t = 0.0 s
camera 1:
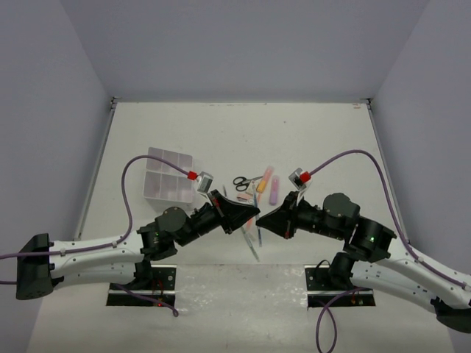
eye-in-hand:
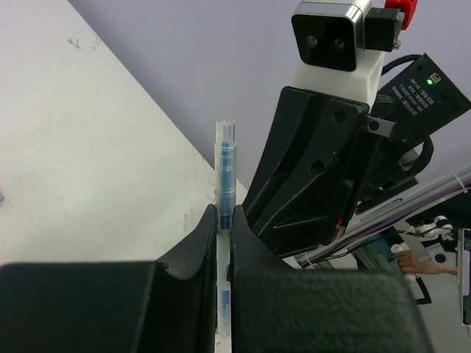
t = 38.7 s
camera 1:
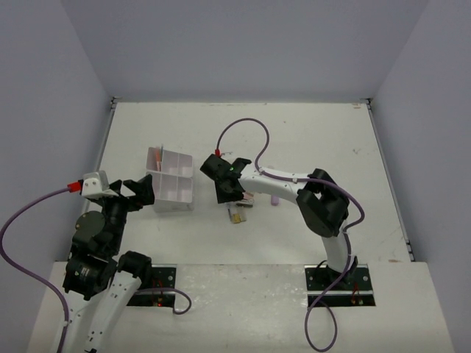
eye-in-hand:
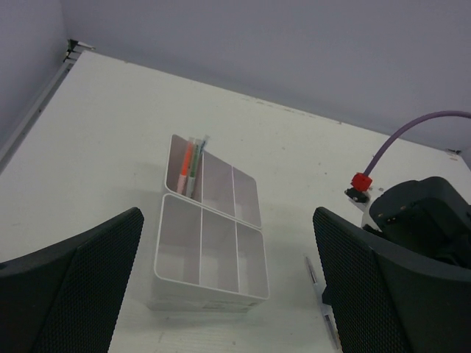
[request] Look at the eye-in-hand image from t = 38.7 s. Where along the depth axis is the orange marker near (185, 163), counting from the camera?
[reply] I'd estimate 39.2 cm.
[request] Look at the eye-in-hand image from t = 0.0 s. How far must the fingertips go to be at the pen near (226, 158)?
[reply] 4.1 cm away.
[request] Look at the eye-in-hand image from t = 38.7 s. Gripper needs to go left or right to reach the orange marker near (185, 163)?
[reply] Left, as far as I can tell.
